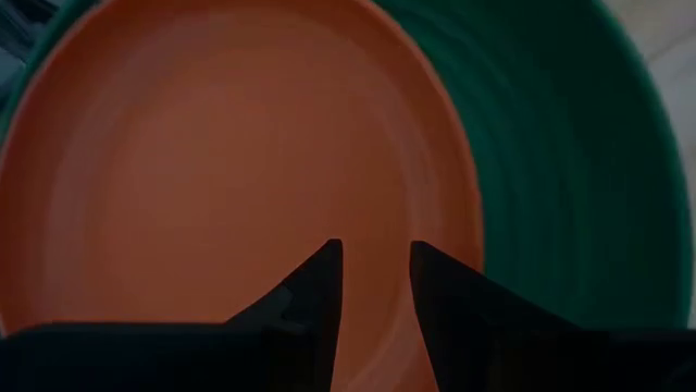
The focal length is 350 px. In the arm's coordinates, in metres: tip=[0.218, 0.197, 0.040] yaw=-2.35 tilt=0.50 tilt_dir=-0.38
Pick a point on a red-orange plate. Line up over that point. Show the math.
Red-orange plate: at (218, 163)
Spot straight below the gripper: (393, 256)
Offset right in the picture ≈ -0.079 m
Offset up in the picture ≈ 0.042 m
Picture right, in the arm's axes = (cos(yaw), sin(yaw)) = (cos(-2.35), sin(-2.35)) = (-0.703, -0.711)
Picture up, in the arm's axes = (-sin(yaw), cos(yaw)) = (0.711, -0.703)
Move = offset right × picture right + offset up × picture up = -0.079 × (-0.703, -0.711) + 0.042 × (0.711, -0.703) = (0.085, 0.027) m
New position = tip + move = (0.218, 0.197) + (0.085, 0.027) = (0.303, 0.224) m
Distance to move = √(0.085² + 0.027²) = 0.089 m
Lined up to begin with (within 0.02 m)? 0.089 ≥ 0.02, so no
